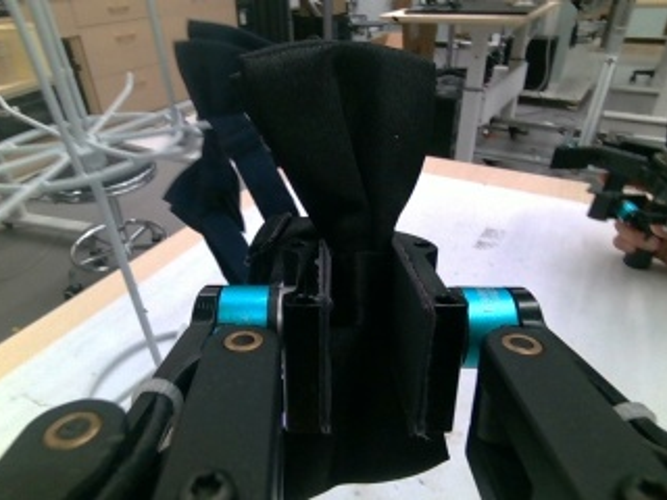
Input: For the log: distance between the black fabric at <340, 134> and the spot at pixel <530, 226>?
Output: about 51.0 cm
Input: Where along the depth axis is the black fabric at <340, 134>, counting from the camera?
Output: about 9.1 cm
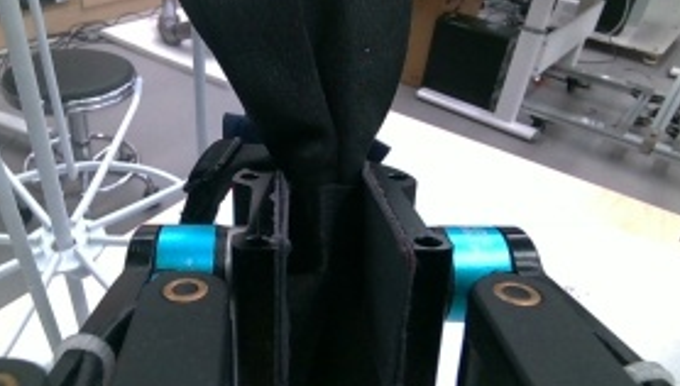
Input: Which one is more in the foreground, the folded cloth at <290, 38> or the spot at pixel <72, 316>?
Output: the folded cloth at <290, 38>
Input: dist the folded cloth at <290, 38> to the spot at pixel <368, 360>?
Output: about 5.9 cm
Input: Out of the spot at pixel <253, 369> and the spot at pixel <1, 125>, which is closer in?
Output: the spot at pixel <253, 369>
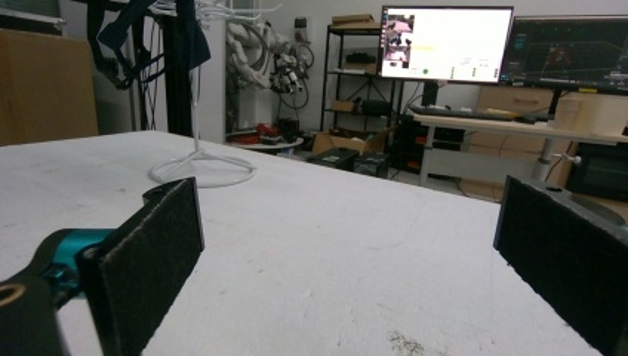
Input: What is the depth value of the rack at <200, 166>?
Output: about 46.4 cm
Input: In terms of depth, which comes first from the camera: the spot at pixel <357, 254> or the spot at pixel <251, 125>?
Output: the spot at pixel <357, 254>
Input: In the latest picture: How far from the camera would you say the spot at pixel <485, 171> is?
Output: about 176.1 cm
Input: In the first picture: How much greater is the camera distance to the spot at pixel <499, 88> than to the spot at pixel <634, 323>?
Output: about 178.4 cm
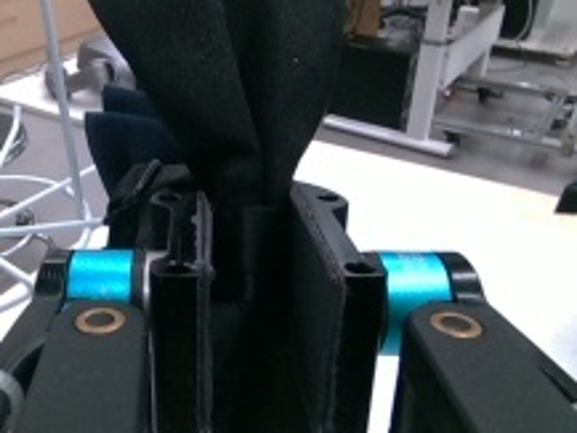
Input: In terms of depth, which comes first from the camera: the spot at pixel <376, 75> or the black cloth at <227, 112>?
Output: the black cloth at <227, 112>
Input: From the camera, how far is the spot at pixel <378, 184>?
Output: about 71.1 cm
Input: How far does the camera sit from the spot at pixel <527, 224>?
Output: about 63.3 cm
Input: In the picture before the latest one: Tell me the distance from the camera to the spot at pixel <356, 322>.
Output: about 18.6 cm
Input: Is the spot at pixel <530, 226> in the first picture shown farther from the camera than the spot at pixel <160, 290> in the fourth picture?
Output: yes
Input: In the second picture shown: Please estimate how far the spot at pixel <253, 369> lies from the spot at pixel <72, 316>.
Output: about 37.5 cm
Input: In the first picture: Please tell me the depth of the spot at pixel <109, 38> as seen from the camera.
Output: about 249.8 cm
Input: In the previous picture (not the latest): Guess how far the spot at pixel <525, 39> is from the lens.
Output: about 153.1 cm
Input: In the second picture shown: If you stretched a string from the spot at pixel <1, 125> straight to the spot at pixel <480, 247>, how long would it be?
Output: about 198.6 cm
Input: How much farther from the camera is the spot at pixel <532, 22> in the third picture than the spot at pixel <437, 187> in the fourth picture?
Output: 79.4 cm
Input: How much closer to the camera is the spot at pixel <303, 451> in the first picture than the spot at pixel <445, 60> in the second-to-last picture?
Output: 151.1 cm
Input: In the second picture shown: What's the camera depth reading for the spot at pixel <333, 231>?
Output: about 9.8 cm
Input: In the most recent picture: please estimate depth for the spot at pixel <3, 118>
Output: about 132.8 cm
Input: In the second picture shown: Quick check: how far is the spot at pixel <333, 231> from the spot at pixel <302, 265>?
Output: about 0.9 cm
